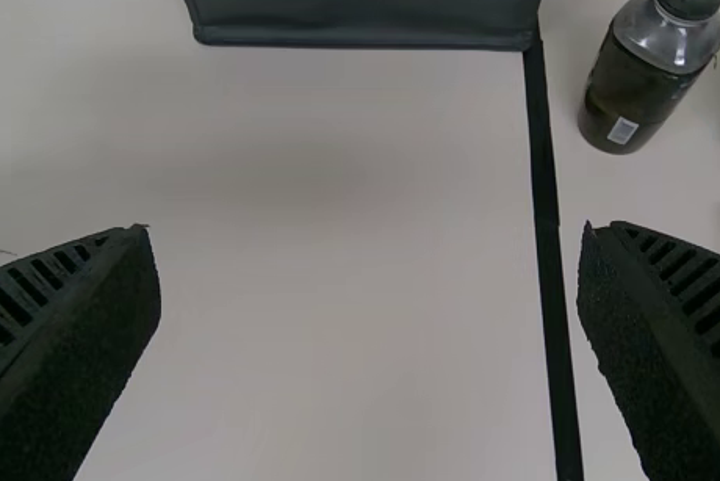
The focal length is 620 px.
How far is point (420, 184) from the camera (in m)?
0.49
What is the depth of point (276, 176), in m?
0.49
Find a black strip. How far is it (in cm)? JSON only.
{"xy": [542, 148], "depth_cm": 50.4}
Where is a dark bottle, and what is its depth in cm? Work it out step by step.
Location: (664, 38)
Edges: (613, 21), (694, 82)
Size in the image = sqrt((694 - 613)**2 + (82 - 21)**2) = 101 px
Real size ~ 6.8 cm
Distance from the camera = focal length * real size / size in the image = 620 * 6.8 / 101 = 41.7 cm
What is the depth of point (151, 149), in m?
0.50
